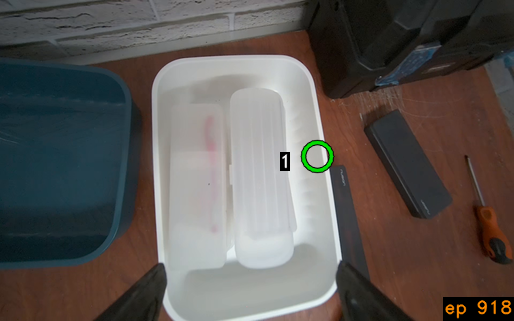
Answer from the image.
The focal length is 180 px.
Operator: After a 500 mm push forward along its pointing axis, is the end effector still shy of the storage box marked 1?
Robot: no
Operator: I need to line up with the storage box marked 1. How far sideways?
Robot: Looks like 101 mm right.
